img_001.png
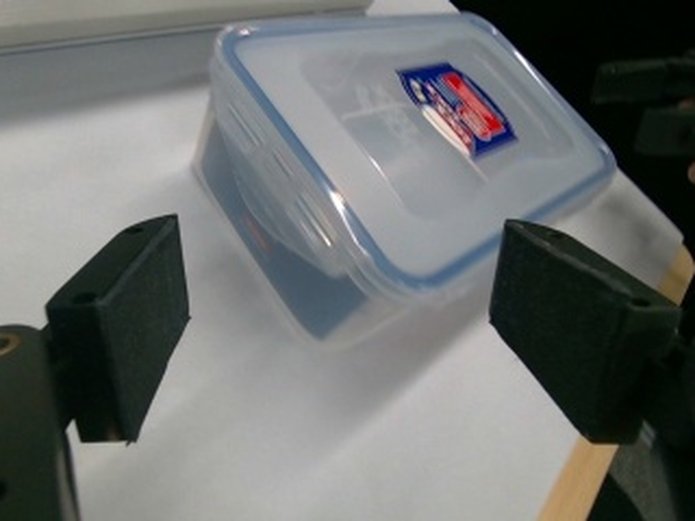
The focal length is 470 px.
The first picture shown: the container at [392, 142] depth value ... 17.3 cm
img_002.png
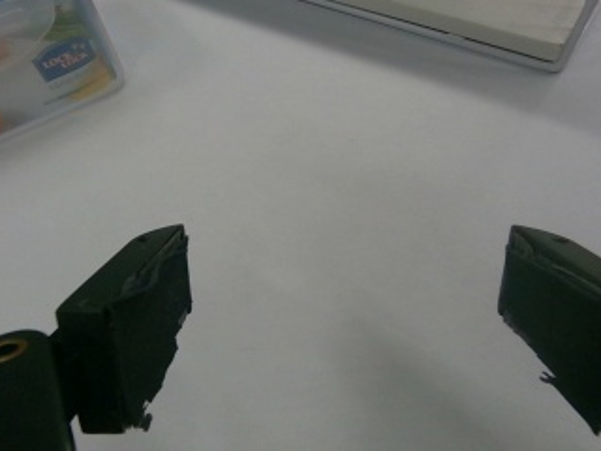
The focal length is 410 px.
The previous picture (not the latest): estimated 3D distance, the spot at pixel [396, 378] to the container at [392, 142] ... 9.6 cm
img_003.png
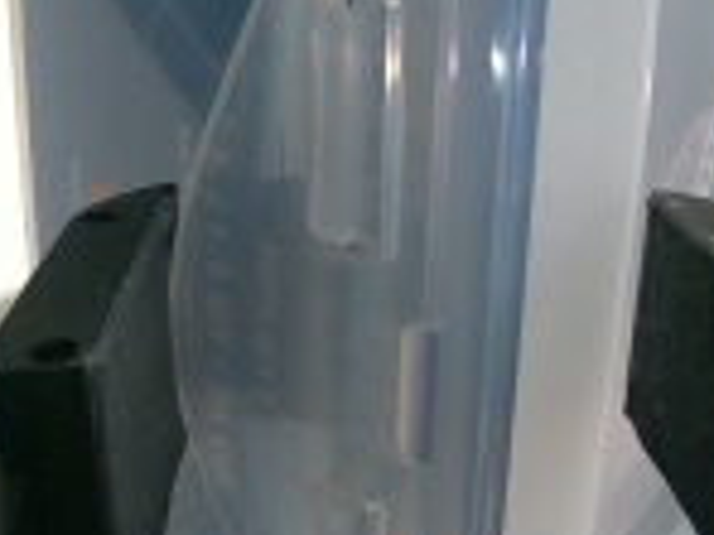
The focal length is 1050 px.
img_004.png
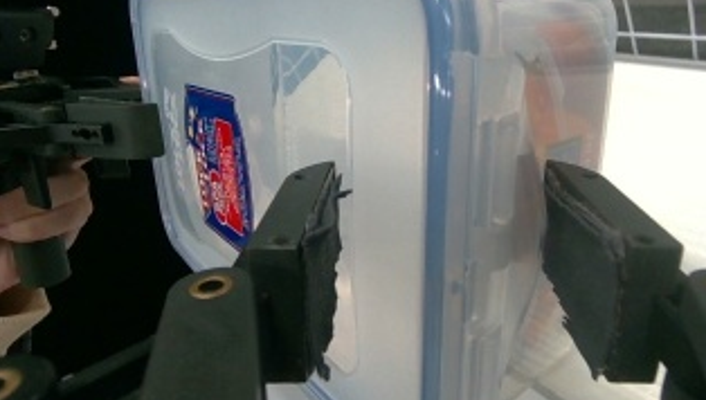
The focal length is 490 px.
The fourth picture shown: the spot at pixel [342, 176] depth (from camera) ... 12.1 cm
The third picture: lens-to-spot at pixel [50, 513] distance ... 8.2 cm
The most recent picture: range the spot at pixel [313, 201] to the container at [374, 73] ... 2.8 cm
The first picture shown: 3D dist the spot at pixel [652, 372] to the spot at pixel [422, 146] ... 12.1 cm
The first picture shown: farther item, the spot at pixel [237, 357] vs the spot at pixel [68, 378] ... the spot at pixel [237, 357]
